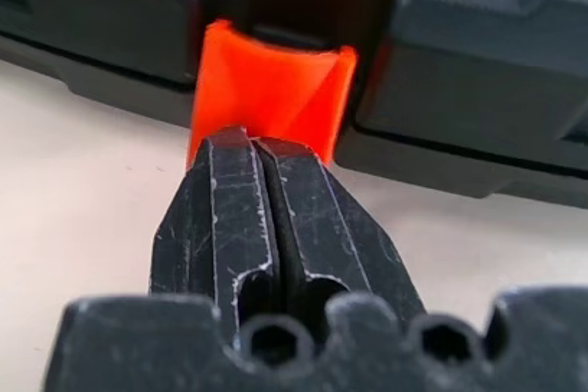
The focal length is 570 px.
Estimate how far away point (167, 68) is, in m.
0.13
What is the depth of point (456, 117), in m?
0.11
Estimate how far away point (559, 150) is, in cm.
11.0
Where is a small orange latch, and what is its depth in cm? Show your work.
Pixel: (283, 92)
Edge pixels: (196, 89), (342, 113)
Size in pixels = √((342 - 196)² + (113 - 89)²) = 148 px
True size ≈ 2.9 cm
Distance = focal length × true size / size in pixels = 570 × 2.9 / 148 = 11.2 cm
